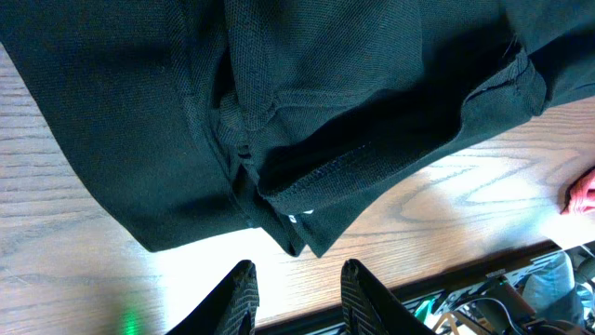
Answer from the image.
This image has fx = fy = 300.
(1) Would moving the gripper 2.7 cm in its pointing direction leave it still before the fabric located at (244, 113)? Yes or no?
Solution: Yes.
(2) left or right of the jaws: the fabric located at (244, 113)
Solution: Left.
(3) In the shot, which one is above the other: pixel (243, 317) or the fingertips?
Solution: The fingertips.
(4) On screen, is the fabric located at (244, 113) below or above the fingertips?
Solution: Above.
